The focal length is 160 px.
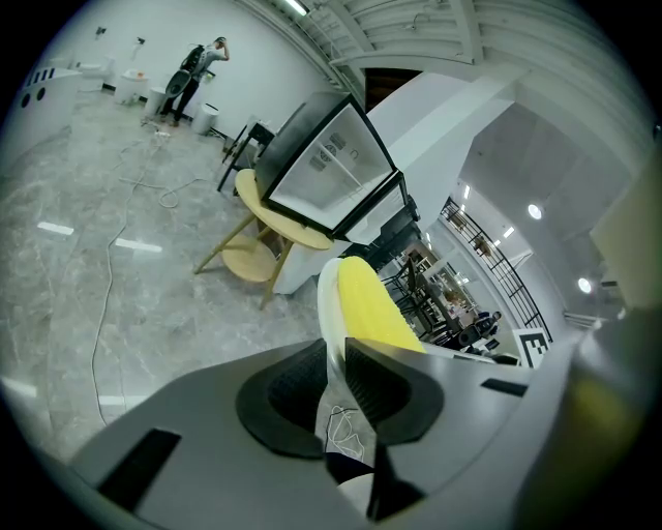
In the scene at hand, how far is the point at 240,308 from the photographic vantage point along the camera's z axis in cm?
94.5

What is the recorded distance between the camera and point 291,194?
690 millimetres

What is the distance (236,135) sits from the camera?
8.369ft

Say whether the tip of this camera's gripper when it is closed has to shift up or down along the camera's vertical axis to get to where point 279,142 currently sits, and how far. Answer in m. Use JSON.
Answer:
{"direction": "up", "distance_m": 0.564}

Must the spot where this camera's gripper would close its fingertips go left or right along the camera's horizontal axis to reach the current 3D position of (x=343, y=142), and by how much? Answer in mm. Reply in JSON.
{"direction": "right", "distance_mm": 48}

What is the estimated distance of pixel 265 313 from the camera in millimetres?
1072

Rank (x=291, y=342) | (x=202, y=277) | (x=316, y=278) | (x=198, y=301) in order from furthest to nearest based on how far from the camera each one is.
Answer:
(x=316, y=278) > (x=291, y=342) > (x=202, y=277) > (x=198, y=301)

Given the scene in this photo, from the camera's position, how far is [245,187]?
0.545 meters

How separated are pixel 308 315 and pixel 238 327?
0.552 m

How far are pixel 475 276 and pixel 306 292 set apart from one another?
6335 mm

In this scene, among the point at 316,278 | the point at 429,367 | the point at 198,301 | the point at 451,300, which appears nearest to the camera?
the point at 429,367

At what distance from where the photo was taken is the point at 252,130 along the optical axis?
3.873 ft

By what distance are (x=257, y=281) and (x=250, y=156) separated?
2.244 m

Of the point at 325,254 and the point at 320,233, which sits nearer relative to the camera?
the point at 320,233

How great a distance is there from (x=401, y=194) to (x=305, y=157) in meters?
0.563

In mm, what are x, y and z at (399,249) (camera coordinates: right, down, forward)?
(1035, -220, 2284)

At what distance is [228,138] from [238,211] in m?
2.733

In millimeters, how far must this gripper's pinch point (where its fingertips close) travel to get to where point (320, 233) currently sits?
726

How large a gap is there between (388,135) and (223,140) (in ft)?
12.288

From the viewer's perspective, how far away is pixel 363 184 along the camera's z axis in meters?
0.728

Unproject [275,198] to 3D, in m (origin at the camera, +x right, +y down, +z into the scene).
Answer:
(-0.212, -0.248, 0.541)

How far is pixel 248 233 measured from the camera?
148.9cm

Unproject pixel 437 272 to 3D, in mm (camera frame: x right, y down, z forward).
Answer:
(3947, 319, 5257)

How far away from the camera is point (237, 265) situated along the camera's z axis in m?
0.817

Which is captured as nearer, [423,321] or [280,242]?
[280,242]

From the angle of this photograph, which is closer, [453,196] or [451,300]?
[451,300]

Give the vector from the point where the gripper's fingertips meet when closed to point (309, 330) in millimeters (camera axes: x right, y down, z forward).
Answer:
(-192, 489, 1101)
